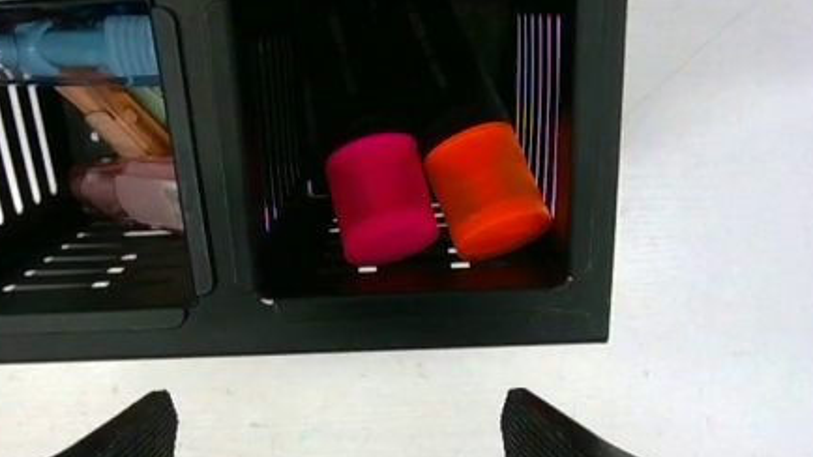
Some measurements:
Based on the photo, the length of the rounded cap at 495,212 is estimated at 3.6 centimetres.
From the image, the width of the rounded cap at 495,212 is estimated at 2.5 centimetres.
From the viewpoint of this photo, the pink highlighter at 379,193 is 19.6 centimetres away.
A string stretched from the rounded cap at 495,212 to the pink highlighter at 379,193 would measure 3.1 centimetres.
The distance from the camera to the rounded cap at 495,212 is 19.1 centimetres.
